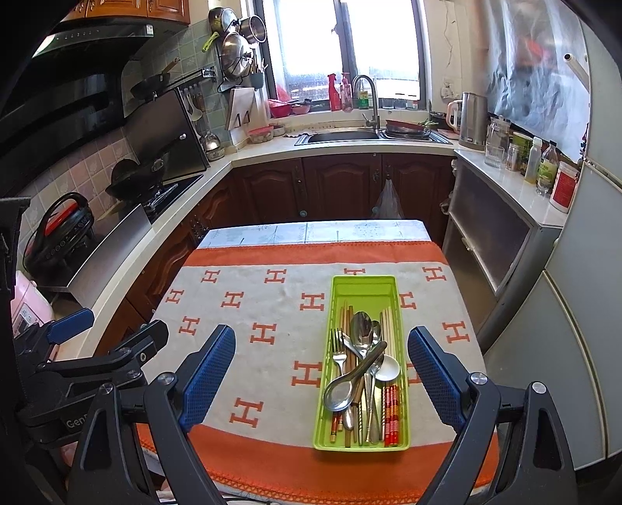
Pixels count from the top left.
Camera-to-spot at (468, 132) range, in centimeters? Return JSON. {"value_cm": 85.3}
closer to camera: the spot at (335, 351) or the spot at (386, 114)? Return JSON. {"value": "spot at (335, 351)"}
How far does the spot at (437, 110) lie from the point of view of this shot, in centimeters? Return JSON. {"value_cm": 114.8}
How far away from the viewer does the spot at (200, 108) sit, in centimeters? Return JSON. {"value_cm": 93.6}
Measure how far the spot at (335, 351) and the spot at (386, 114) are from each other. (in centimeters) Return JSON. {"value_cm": 144.6}
